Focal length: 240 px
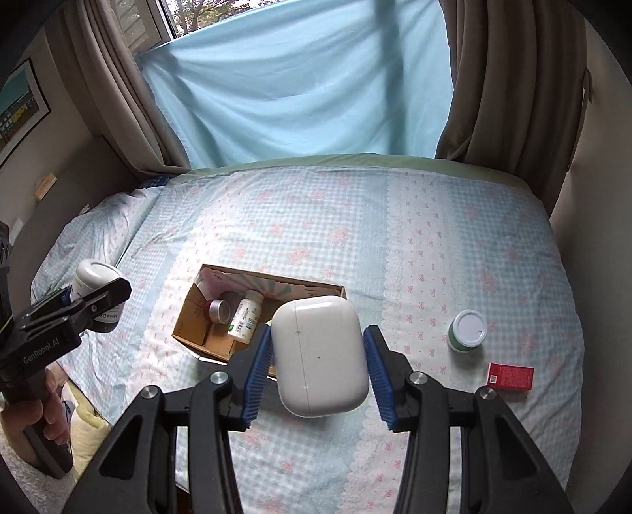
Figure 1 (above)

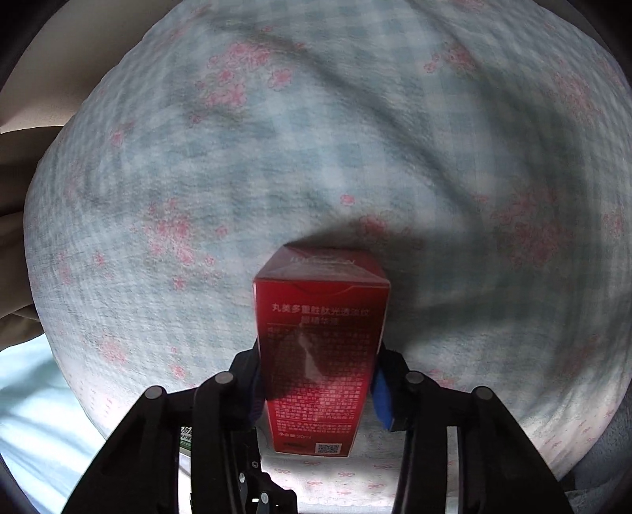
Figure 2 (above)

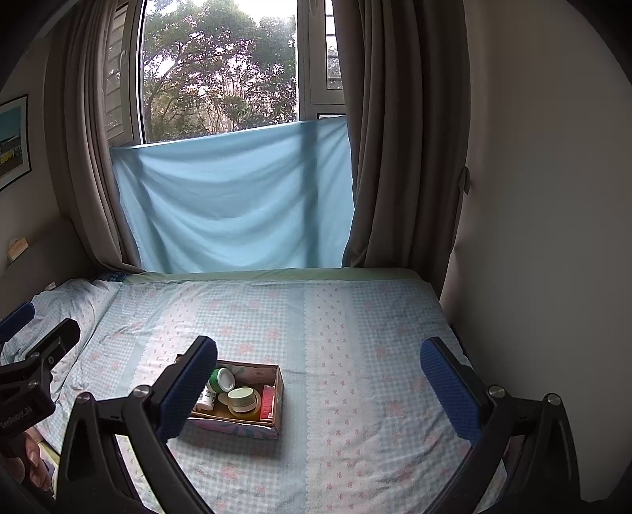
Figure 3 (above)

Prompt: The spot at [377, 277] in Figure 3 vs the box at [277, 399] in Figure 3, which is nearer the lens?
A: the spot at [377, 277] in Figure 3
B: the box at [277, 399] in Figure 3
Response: B

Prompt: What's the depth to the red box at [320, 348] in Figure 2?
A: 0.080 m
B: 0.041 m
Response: A

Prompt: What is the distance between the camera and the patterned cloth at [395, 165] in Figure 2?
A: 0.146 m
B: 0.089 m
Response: B

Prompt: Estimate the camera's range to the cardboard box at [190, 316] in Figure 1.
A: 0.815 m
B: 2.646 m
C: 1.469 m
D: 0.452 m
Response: D

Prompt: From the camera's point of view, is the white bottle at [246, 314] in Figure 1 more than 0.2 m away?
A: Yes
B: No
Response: A

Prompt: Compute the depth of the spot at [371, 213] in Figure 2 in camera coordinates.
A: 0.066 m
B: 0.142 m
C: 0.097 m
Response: C

